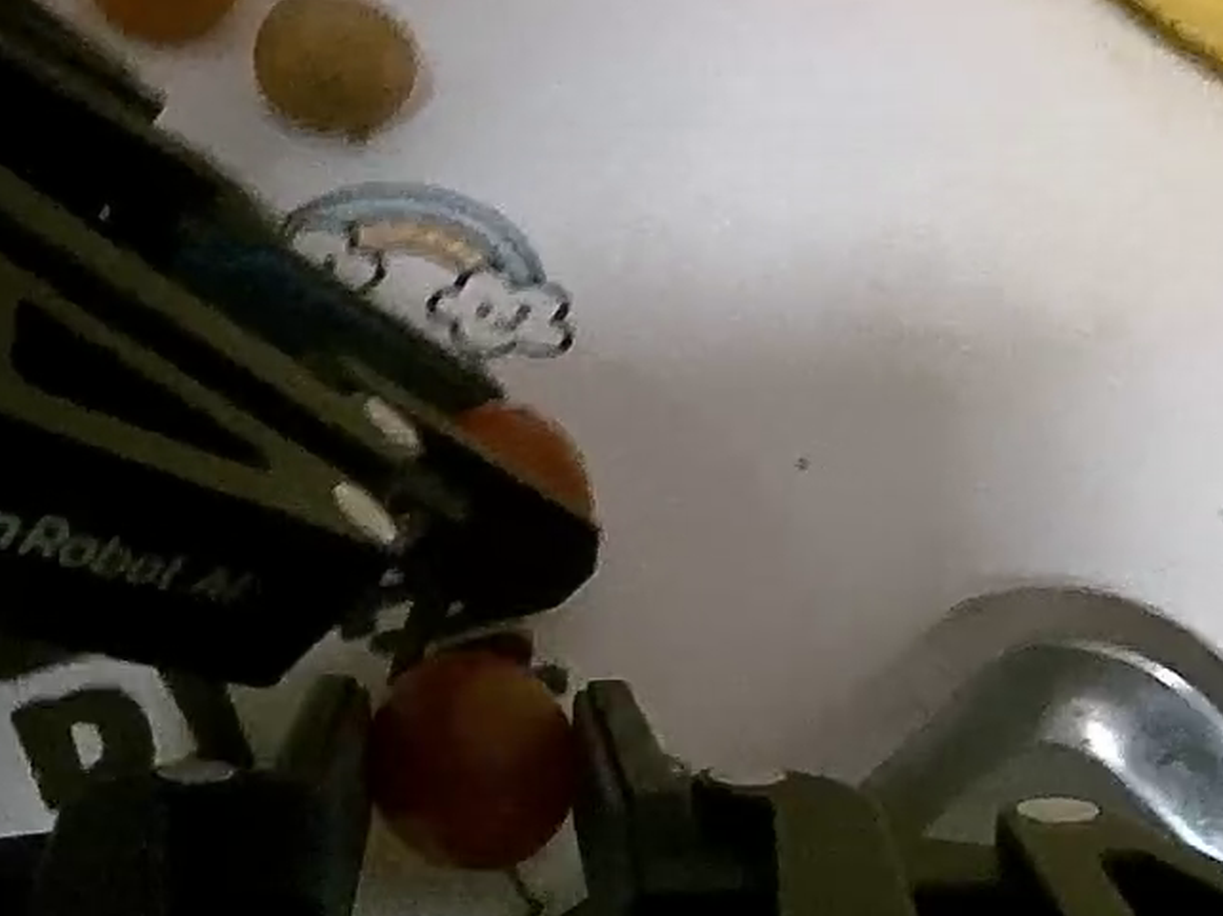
4.8 centimeters wide hole, the tan round fruit at (x=334, y=56) pass or not
Reply YES or NO.
YES

Where along the depth axis is the tan round fruit at (x=334, y=56), counting from the camera?
about 24.8 centimeters

